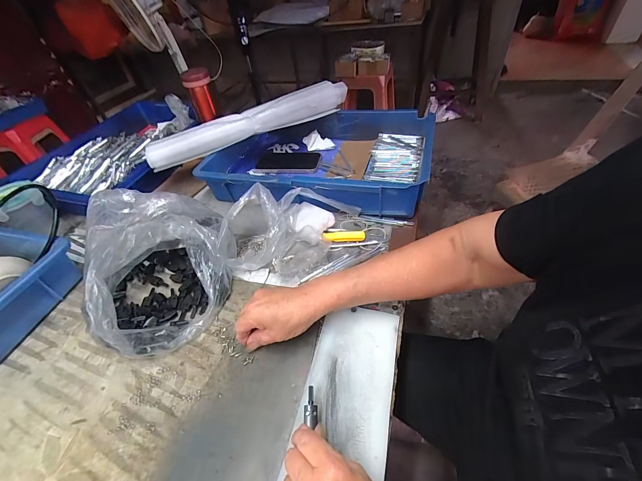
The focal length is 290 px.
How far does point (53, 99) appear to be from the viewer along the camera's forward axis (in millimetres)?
1664

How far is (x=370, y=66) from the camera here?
4.448 ft

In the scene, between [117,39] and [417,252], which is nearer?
[417,252]

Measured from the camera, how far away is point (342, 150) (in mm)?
650

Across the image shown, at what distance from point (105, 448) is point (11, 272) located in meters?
0.27

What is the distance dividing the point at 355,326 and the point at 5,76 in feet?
7.14

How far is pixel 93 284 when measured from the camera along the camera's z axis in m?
0.34

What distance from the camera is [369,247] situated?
0.47 m

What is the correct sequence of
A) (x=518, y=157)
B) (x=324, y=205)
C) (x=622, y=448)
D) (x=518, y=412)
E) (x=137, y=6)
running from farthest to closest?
(x=518, y=157)
(x=137, y=6)
(x=324, y=205)
(x=518, y=412)
(x=622, y=448)

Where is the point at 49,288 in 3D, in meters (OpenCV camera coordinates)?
(-0.403, 0.071, 0.434)

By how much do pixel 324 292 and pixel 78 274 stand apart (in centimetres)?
41.4

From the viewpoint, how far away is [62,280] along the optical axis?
449mm

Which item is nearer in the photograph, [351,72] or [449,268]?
[449,268]

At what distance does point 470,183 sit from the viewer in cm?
145.1

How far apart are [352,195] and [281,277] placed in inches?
6.89

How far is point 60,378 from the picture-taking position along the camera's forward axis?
37.1 cm

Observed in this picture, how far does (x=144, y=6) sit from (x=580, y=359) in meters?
1.87

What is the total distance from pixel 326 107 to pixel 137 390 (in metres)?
0.59

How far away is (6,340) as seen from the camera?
0.40 metres

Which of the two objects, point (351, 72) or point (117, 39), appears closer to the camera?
point (351, 72)

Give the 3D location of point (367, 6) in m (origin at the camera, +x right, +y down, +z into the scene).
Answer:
(0.216, -1.091, 1.361)

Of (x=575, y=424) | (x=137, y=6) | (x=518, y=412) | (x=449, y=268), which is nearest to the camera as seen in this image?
(x=575, y=424)

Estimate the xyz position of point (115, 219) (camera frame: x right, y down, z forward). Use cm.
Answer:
(-29.1, -2.9, 41.2)
